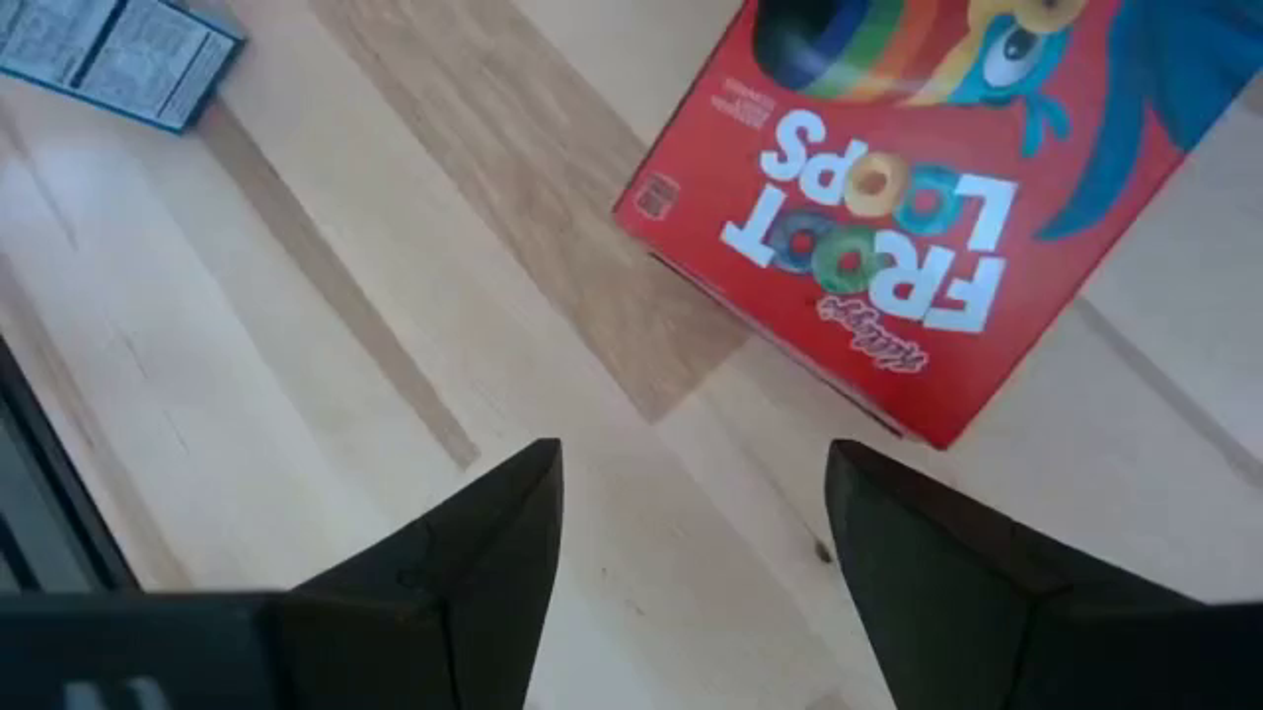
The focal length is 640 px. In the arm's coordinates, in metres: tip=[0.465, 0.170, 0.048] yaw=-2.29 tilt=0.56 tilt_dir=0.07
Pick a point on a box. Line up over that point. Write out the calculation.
Box: at (918, 148)
Spot straight below the gripper: (760, 442)
Offset right in the picture ≈ 0.035 m
Offset up in the picture ≈ 0.054 m
Picture right, in the arm's axes = (cos(yaw), sin(yaw)) = (cos(-2.29), sin(-2.29)) = (-0.659, -0.752)
Picture up, in the arm's axes = (-sin(yaw), cos(yaw)) = (0.752, -0.659)
Move = offset right × picture right + offset up × picture up = 0.035 × (-0.659, -0.752) + 0.054 × (0.752, -0.659) = (0.018, -0.062) m
Goal = tip + move = (0.465, 0.170) + (0.018, -0.062) = (0.483, 0.108) m
Distance to move = √(0.018² + (-0.062)²) = 0.065 m
Lined up to begin with (within 0.02 m)? 0.065 ≥ 0.02, so no
